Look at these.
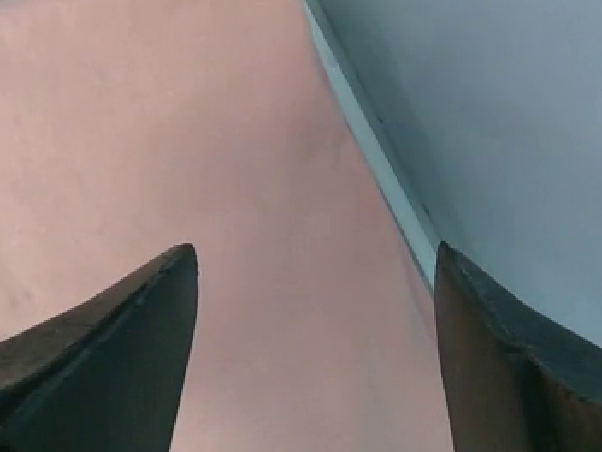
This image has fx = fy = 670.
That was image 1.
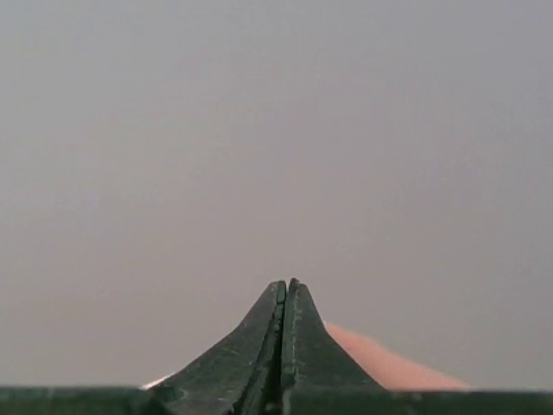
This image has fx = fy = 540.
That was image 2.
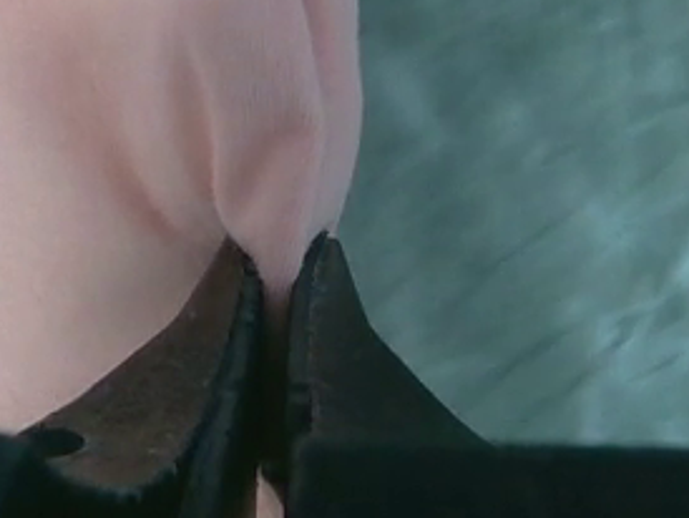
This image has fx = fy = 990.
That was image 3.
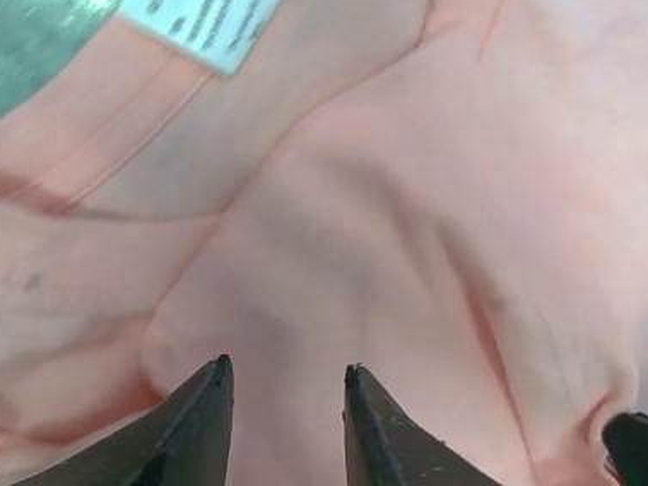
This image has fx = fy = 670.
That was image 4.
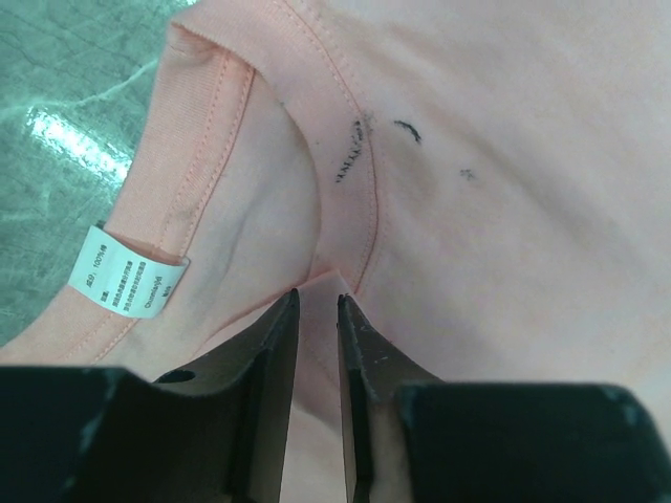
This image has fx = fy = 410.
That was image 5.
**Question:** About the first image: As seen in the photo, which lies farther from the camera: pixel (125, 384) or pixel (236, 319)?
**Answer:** pixel (236, 319)

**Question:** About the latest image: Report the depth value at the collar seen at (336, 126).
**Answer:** 13.6 cm

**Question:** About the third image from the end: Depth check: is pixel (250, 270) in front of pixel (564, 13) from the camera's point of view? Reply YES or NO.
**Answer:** YES

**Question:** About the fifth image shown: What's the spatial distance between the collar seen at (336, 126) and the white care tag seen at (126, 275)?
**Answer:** 8.7 cm

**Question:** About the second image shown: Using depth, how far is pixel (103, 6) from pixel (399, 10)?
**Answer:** 22.5 cm

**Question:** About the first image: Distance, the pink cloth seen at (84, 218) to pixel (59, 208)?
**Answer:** 0.8 cm

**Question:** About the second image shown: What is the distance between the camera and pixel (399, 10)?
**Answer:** 41.5 cm

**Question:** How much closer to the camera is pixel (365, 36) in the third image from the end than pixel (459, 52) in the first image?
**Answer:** 3.2 cm

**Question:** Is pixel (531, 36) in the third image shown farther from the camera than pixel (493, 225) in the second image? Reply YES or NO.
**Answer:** NO

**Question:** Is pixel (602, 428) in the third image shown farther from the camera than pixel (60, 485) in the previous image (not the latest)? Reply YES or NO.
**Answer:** YES

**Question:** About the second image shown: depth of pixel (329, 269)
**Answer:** 54.9 cm

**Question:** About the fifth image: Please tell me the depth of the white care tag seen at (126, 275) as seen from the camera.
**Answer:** 14.0 cm

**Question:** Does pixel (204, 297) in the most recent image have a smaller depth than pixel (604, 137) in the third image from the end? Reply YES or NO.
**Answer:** YES

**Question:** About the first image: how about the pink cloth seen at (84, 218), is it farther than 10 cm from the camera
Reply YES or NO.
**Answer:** YES

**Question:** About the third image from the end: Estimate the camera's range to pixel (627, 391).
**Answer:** 22.9 cm

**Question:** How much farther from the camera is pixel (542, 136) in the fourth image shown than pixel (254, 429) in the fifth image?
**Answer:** 15.8 cm

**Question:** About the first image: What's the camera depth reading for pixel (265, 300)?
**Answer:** 22.5 cm

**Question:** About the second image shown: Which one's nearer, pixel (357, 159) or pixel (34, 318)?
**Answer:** pixel (357, 159)

